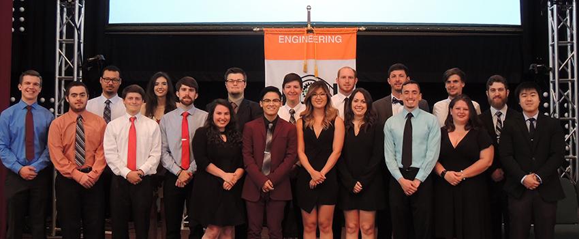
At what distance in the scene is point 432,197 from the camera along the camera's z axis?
3.95 metres

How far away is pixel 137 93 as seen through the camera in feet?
13.9

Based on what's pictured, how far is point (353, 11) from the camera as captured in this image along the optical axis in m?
6.30

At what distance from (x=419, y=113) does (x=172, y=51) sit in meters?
3.32

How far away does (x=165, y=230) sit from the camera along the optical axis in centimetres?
448

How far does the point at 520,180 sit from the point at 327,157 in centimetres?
137

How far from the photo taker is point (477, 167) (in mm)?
3893

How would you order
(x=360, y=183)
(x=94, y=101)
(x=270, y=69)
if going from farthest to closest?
(x=270, y=69) > (x=94, y=101) > (x=360, y=183)

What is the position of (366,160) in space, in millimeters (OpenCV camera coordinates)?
(557, 292, 3920)

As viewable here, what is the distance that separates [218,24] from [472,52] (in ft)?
9.60

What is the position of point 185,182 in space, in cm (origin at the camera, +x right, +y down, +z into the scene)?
(-78, 47, 407)

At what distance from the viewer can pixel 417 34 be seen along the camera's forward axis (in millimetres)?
6203

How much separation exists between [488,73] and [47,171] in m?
4.66

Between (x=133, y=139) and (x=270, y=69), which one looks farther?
(x=270, y=69)

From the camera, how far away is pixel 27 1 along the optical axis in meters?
5.95

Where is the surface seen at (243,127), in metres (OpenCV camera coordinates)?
(-0.35, 0.06, 4.15)

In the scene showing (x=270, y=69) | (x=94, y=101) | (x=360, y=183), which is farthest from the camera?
(x=270, y=69)

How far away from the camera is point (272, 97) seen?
3984mm

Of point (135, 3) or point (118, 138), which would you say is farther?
point (135, 3)

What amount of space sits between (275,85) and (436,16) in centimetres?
206

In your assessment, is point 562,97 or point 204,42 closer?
point 562,97

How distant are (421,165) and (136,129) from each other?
2.14 meters

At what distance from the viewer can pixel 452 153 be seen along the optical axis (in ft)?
12.9
